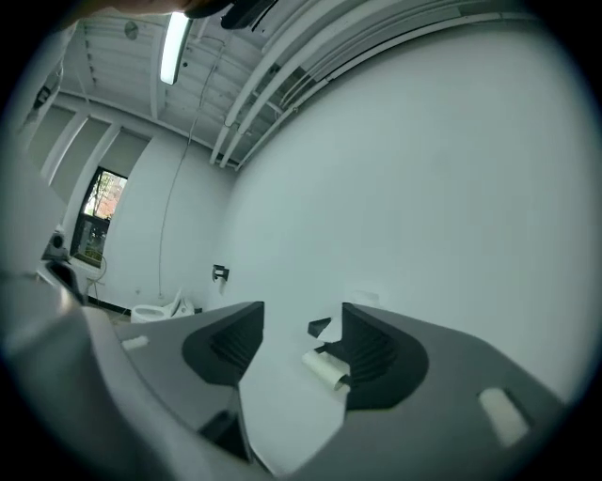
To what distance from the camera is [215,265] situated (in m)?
1.104

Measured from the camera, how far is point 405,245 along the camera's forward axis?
0.914 feet

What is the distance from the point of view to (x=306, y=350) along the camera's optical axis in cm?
36.6

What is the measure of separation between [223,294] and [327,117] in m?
1.496

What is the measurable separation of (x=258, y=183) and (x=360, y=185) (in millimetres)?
1025

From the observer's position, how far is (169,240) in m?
1.575

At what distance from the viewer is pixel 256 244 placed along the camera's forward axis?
827 mm

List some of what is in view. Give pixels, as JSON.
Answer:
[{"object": "roll", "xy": [326, 368]}]

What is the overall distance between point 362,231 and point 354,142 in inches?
15.21

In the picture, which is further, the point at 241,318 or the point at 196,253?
the point at 196,253

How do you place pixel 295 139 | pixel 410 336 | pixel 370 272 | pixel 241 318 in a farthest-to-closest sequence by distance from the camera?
pixel 295 139 > pixel 370 272 > pixel 241 318 > pixel 410 336

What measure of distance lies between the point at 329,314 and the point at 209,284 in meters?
1.832

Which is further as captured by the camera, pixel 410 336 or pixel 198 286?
pixel 198 286

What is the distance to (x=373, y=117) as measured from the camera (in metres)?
0.444

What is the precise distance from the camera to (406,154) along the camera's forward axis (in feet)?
1.059

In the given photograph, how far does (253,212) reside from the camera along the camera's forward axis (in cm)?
104.1

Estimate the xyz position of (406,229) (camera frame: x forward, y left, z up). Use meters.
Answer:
(0.286, -0.245, 0.016)

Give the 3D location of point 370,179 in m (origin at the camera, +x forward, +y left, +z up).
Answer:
(0.396, -0.211, 0.176)
